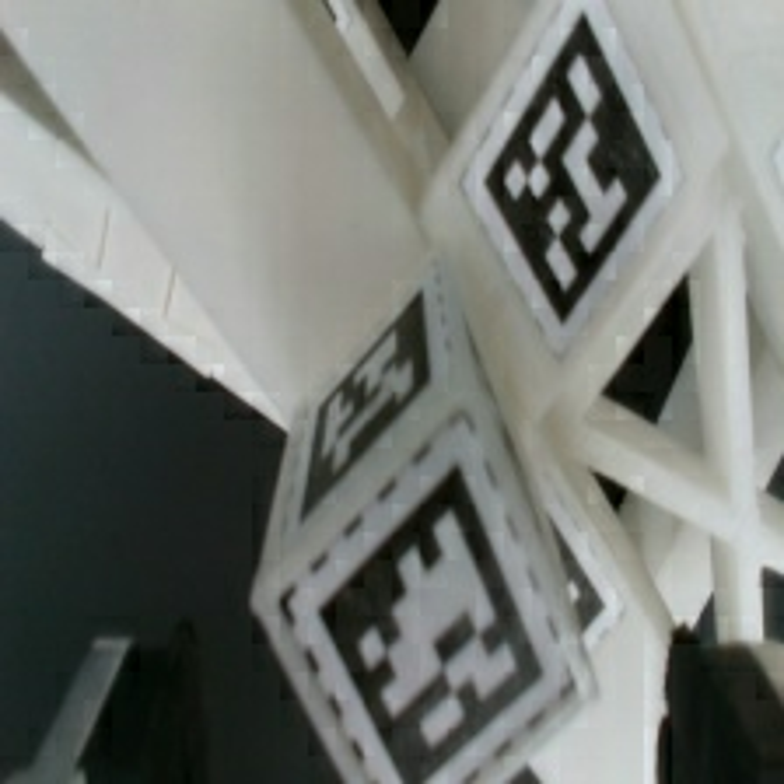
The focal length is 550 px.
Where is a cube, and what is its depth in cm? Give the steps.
Pixel: (411, 589)
Edge pixels: (258, 606), (535, 497)
Apparent size = √((535 − 258)² + (606 − 497)²) = 298 px
Real size ≈ 3.4 cm
Depth = focal length × real size ÷ apparent size = 550 × 3.4 ÷ 298 = 6.3 cm
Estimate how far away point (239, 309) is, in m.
0.092
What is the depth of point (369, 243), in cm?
8.9
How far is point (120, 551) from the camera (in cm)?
21.7
